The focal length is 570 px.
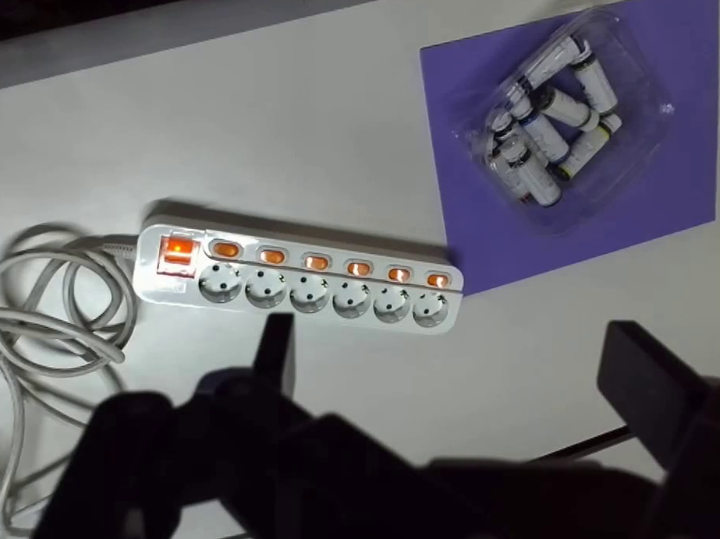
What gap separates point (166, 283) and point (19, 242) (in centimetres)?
13.2

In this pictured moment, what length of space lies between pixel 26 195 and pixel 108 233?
7.2 cm

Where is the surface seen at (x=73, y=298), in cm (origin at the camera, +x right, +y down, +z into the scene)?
(-26.3, 2.7, 51.9)

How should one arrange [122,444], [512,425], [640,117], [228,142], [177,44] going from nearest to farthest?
1. [122,444]
2. [177,44]
3. [228,142]
4. [640,117]
5. [512,425]

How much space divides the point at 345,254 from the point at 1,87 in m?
0.316

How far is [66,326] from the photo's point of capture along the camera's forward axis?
50.2cm

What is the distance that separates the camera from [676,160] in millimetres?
646

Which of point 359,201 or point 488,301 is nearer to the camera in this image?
point 359,201

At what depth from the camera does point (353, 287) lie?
555 mm

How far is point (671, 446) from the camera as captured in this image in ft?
0.435

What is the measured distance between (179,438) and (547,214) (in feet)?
1.877

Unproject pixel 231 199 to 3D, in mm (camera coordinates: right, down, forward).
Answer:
(-120, -65, 528)

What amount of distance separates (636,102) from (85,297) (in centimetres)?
58.4

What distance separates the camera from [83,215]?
19.64 inches

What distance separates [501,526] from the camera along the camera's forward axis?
0.073m

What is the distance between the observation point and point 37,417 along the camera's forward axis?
541mm

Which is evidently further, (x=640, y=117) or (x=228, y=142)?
(x=640, y=117)

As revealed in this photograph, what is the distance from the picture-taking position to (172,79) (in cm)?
48.5

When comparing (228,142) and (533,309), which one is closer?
(228,142)

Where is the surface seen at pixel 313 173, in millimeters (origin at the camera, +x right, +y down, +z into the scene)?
(-45, -91, 542)

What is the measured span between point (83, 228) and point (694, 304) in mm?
701

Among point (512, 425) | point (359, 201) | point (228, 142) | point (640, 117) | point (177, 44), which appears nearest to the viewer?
point (177, 44)

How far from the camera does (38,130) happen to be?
0.469 m
